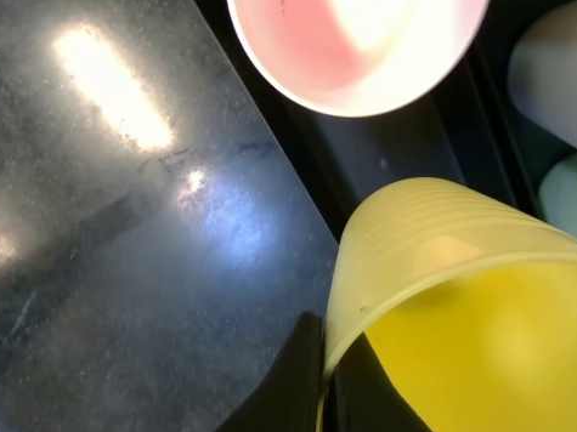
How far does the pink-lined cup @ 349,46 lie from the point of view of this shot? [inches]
7.6
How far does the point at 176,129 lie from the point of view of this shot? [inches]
8.4
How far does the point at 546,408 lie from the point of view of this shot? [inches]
4.4
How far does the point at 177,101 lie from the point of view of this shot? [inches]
8.2
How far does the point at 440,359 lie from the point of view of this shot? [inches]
5.4
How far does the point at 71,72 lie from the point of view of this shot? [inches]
7.9
